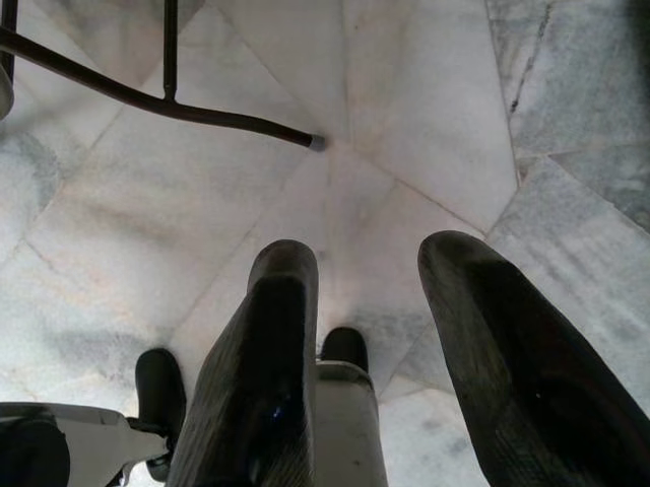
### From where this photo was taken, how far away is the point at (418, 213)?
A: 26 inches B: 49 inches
A

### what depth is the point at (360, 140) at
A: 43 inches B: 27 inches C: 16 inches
B

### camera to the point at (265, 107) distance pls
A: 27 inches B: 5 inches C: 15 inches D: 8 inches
A

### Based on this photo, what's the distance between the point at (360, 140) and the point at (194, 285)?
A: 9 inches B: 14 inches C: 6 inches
B

